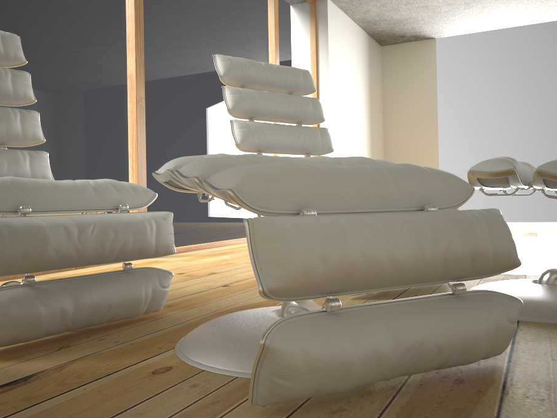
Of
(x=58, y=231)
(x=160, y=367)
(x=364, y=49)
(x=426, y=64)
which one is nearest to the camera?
(x=160, y=367)

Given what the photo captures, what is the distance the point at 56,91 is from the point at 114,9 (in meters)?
0.68

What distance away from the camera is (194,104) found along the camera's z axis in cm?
376

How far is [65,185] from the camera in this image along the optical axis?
139cm

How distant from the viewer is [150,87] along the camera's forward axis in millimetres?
3344

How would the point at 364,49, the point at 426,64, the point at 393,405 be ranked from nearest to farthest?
the point at 393,405
the point at 364,49
the point at 426,64

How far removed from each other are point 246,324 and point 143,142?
7.45 feet

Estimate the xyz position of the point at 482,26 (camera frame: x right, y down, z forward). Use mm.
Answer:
(2539, -2275, 6820)

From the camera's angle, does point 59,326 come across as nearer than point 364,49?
Yes

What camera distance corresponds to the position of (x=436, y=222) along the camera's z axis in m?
0.96

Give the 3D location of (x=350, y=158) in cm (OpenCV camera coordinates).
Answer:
(16, -11, 125)

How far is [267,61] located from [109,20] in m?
1.96

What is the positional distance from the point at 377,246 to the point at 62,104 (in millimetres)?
2299

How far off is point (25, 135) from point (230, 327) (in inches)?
45.5

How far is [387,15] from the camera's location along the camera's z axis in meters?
6.34

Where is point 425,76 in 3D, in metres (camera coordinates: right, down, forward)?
(1.97, -1.78, 7.36)

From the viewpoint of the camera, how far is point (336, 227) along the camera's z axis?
0.86m

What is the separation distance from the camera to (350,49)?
639 centimetres

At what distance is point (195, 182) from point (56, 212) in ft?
1.63

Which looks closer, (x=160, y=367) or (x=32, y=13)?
(x=160, y=367)

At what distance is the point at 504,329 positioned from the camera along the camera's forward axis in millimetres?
1017

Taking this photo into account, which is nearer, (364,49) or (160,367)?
(160,367)

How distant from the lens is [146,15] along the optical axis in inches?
131
